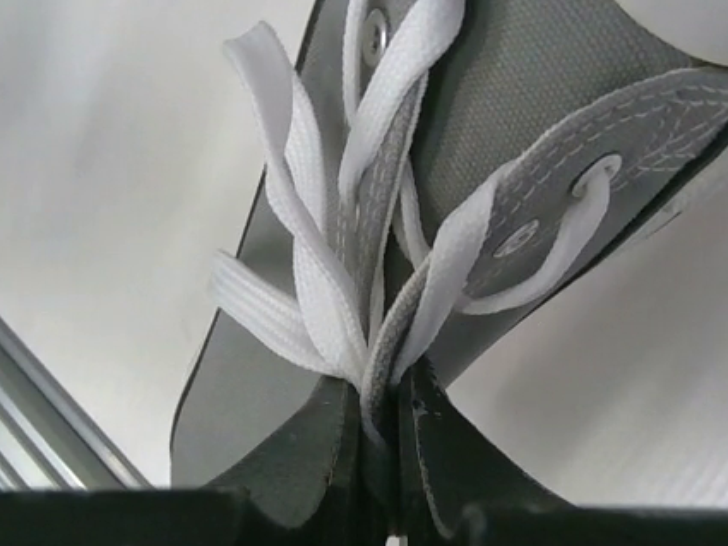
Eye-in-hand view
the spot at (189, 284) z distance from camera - 36.9 centimetres
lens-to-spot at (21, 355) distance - 45.6 centimetres
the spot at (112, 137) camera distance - 39.4 centimetres
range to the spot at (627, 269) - 25.0 centimetres
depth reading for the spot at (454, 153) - 12.4 centimetres
